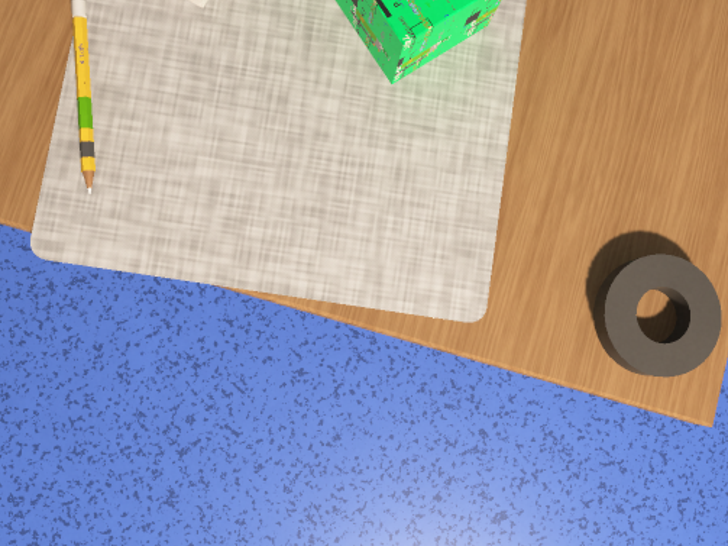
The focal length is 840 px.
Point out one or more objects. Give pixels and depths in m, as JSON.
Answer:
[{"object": "pencil", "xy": [83, 90], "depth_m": 0.469}]

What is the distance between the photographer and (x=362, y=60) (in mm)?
487

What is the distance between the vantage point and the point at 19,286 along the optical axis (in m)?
1.212

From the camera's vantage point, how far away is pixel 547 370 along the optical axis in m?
0.478

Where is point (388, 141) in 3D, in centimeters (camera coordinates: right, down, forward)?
(1.4, -7.6, 48.3)

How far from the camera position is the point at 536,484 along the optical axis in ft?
4.031

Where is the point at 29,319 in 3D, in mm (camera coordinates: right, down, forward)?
(-463, 64, 1209)

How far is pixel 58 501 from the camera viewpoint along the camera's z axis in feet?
3.902

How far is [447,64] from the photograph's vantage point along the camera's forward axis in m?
0.490

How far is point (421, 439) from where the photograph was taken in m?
1.225

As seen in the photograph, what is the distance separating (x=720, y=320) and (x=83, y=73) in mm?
381

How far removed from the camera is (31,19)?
47.8 centimetres

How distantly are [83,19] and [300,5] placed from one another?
4.73 inches
